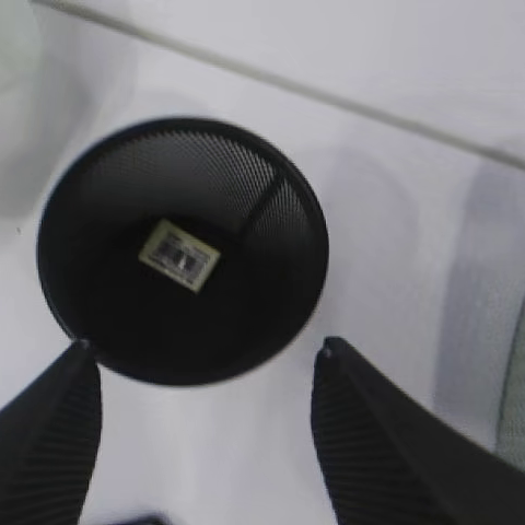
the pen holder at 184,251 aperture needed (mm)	81
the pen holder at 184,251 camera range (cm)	24.4
